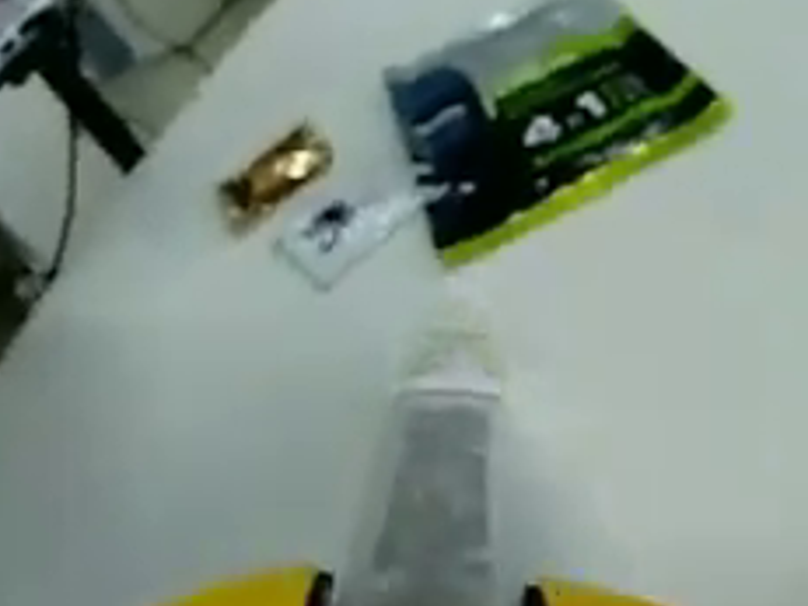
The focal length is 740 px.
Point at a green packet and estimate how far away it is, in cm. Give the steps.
Pixel: (554, 99)
Opposite edges: (417, 173), (662, 46)
Size in the image = sqrt((662 - 417)^2 + (173 - 46)^2) = 276 px
Actual size ≈ 11.5 cm
Depth = focal length * actual size / size in the image = 740 * 11.5 / 276 = 30.8 cm
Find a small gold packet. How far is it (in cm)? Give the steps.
Pixel: (299, 159)
Opposite edges: (225, 212), (324, 139)
Size in the image = sqrt((324 - 225)^2 + (212 - 139)^2) = 123 px
Actual size ≈ 6.4 cm
Depth = focal length * actual size / size in the image = 740 * 6.4 / 123 = 38.5 cm
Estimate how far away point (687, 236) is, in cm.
21.7
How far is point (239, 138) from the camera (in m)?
0.43
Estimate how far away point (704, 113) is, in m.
0.25
